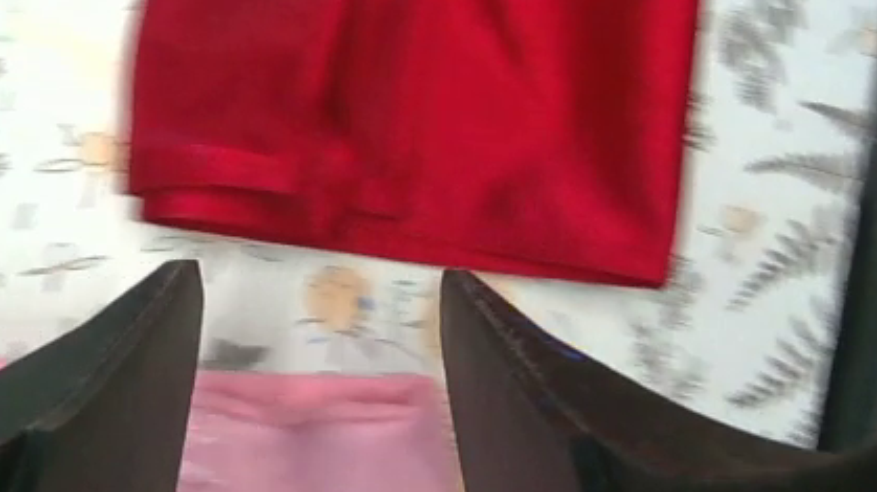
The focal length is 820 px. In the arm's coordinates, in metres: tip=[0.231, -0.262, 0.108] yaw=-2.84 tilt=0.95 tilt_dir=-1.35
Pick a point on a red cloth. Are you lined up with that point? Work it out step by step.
Red cloth: at (417, 30)
Spot straight below the gripper: (289, 268)
Offset right in the picture ≈ 0.035 m
Offset up in the picture ≈ 0.069 m
Picture right, in the arm's axes = (cos(yaw), sin(yaw)) = (cos(-2.84), sin(-2.84)) = (-0.955, -0.297)
Picture up, in the arm's axes = (-sin(yaw), cos(yaw)) = (0.297, -0.955)
Move = offset right × picture right + offset up × picture up = 0.035 × (-0.955, -0.297) + 0.069 × (0.297, -0.955) = (-0.013, -0.076) m
Goal = tip + move = (0.231, -0.262) + (-0.013, -0.076) = (0.218, -0.338) m
Length of the move = √((-0.013)² + (-0.076)²) = 0.077 m
Lined up (within 0.02 m)? 0.077 ≥ 0.02, so no
